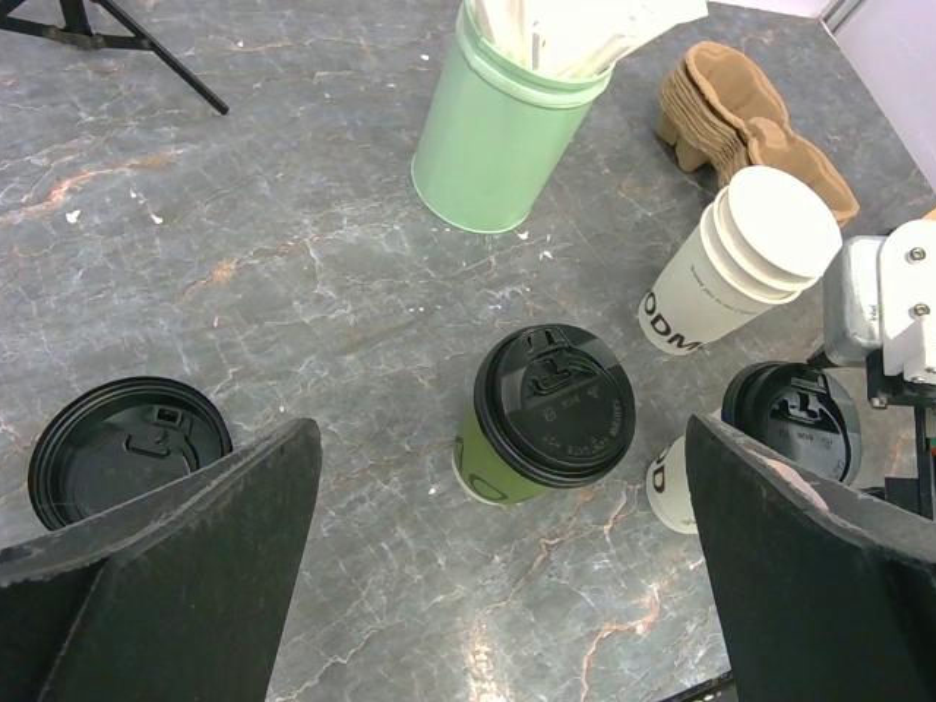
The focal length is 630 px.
narrower than 0.04 m, the lidless white cup @ x=759, y=249?
A: Yes B: No
B
I'd like the real length of the lidless white cup @ x=759, y=249, please.
A: 0.255 m B: 0.157 m C: 0.096 m
B
Can you measure the lidless white cup @ x=759, y=249 to the black lid @ x=552, y=394?
A: 0.078 m B: 0.377 m C: 0.172 m
C
